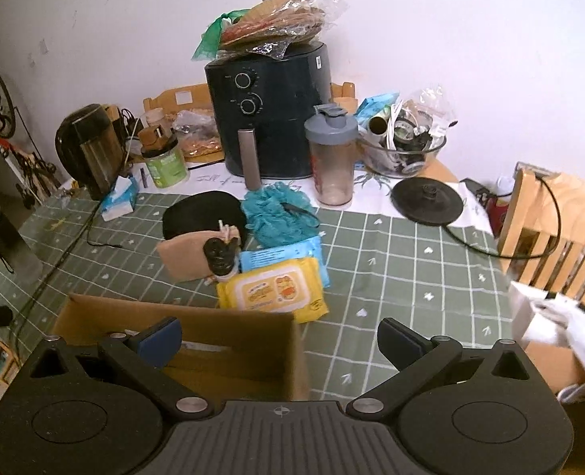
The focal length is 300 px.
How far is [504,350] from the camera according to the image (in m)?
0.075

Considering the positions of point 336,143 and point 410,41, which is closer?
point 336,143

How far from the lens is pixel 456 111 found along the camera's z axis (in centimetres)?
68.9

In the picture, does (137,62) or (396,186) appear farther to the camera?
(137,62)

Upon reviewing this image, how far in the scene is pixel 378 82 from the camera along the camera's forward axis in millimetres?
722

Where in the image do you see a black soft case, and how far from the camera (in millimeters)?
(201,216), 434 millimeters

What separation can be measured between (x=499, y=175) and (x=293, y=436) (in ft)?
3.196

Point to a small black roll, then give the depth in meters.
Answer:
(219, 256), 0.390 meters

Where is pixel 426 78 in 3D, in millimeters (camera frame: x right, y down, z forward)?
(359, -424, 664)

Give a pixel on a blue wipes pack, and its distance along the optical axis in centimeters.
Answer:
[281, 256], 42.7 centimeters

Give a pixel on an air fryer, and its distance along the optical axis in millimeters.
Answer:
(269, 113), 525 millimeters

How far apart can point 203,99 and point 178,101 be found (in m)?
0.111

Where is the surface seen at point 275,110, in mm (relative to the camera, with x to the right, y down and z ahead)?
(-30, -234, 521)

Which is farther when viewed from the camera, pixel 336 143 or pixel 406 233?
pixel 406 233

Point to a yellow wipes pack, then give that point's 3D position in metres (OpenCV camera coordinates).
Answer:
(273,290), at (-0.024, 0.068, 0.382)

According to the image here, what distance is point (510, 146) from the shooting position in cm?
67.9

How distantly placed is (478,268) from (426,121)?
1.167 ft

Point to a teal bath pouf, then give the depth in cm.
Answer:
(279, 214), 42.2 cm

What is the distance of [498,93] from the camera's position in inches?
23.60

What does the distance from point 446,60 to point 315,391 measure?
2.615ft

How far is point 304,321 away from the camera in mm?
378

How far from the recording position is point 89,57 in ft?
2.985

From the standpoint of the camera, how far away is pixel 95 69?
3.129 feet
